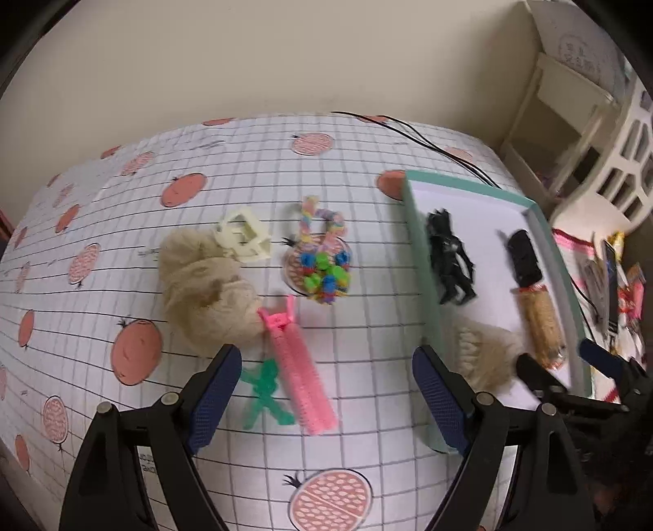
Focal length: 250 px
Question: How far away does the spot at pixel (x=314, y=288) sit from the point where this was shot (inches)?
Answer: 7.3 inches

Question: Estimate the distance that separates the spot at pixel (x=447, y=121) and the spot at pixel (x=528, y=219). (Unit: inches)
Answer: 11.5 inches

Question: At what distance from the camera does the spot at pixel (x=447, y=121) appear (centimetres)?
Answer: 42.0 centimetres

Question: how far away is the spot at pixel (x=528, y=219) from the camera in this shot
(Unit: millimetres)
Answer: 283 millimetres

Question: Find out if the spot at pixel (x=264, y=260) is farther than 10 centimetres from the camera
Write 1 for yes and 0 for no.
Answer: 1

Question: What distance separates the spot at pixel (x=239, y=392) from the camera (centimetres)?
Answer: 17.3 centimetres

